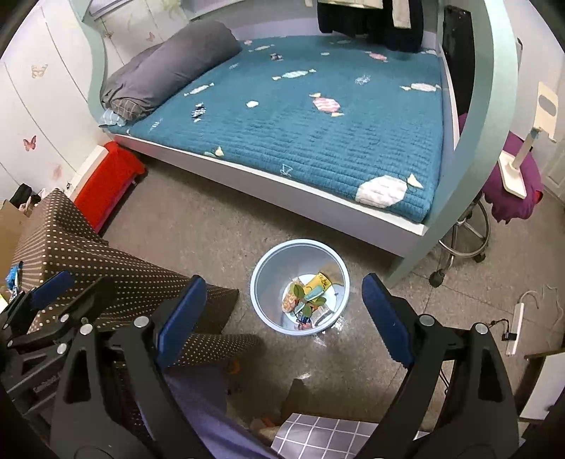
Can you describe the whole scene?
The view looks down into a bedroom, with a bed along the far side covered in a blue-green quilt with sea creature shapes and a grey pillow at one end. A round white bin with some colourful litter in it stands on the floor in the middle, and a brown polka-dot fabric is on the left. A purple-seated chair on wheels is on the right, and the dark gripper with blue-tipped jaws reaches in from the bottom.

Let me know the depth of the floor at <197, 218>. Measure in centimeters. Leave out the unit.
103.7

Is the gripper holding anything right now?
No, the gripper's jaws are open and nothing is between them.

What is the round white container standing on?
A grey-brown tiled floor

